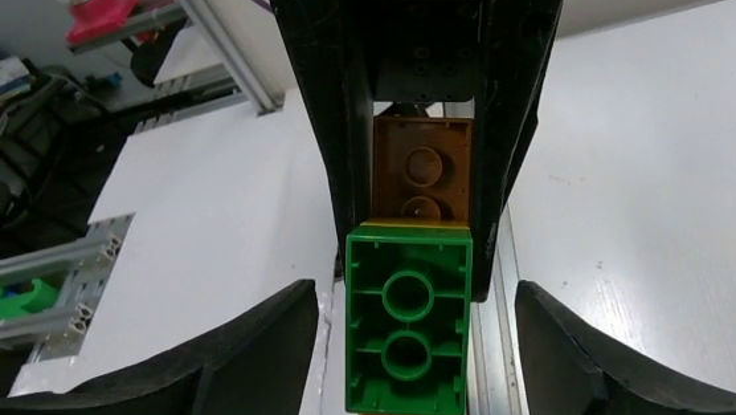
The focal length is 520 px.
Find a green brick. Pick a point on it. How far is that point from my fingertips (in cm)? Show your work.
Where the fingertips would meet: pixel (414, 291), depth ~ 14.9 cm
Green brick: pixel (407, 280), depth ~ 13.3 cm
Ahead = object depth - fingertip depth = 13.3 - 14.9 = -1.6 cm
Right of the fingertips ~ -0.1 cm
Down from the fingertips ~ -0.5 cm
Distance = sqrt(ahead**2 + right**2 + down**2) = sqrt((-1.6)**2 + (-0.1)**2 + (-0.5)**2) = 1.7 cm
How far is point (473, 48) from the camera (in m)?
0.174
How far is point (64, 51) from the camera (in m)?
2.274
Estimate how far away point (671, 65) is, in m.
0.669
